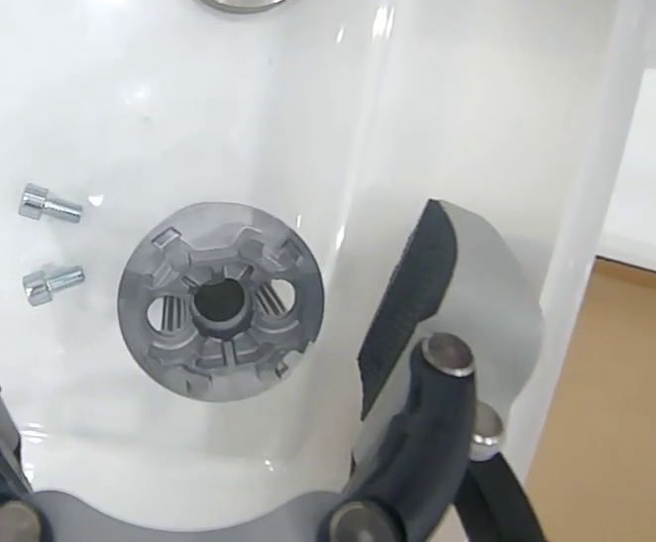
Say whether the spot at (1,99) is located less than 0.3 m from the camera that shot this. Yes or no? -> Yes.
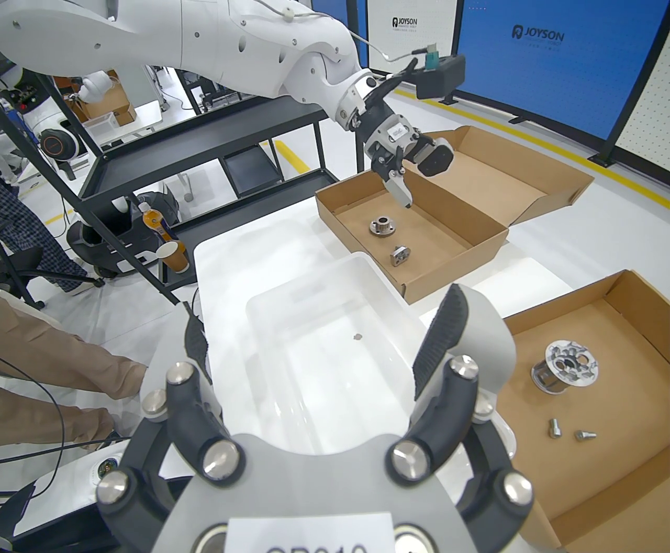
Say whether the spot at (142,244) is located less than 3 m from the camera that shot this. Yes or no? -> Yes.
